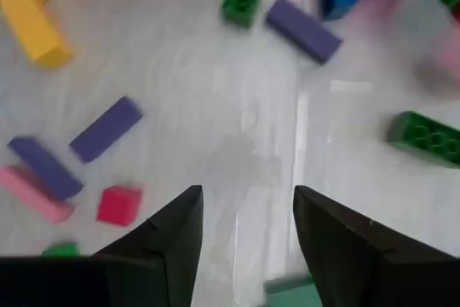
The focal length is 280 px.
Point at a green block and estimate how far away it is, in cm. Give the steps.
Location: (418, 135)
Edges: (424, 157), (439, 122)
Span in the image = sqrt((439 - 424)^2 + (157 - 122)^2) = 38 px
Actual span ≈ 3.4 cm
Distance = focal length * actual span / span in the image = 280 * 3.4 / 38 = 25.1 cm
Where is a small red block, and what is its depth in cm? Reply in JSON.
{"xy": [121, 199], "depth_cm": 25.7}
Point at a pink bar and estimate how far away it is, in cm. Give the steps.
Location: (15, 178)
Edges: (2, 168), (67, 219)
Span in the image = sqrt((67 - 2)^2 + (219 - 168)^2) = 83 px
Actual span ≈ 7.8 cm
Distance = focal length * actual span / span in the image = 280 * 7.8 / 83 = 26.3 cm
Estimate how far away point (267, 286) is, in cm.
28.2
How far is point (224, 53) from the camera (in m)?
0.28
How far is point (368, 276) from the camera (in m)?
0.06
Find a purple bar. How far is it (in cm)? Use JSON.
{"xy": [288, 20], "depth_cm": 26.4}
